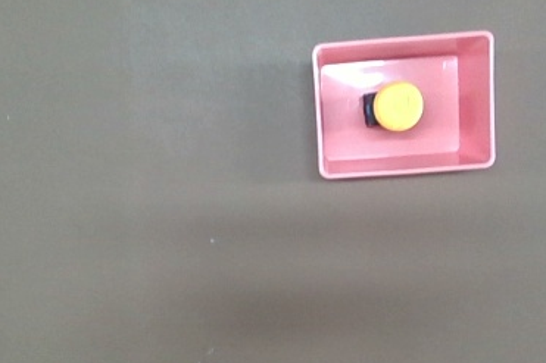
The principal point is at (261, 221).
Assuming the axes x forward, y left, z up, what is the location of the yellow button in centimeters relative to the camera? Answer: 44.8, -10.9, 9.4
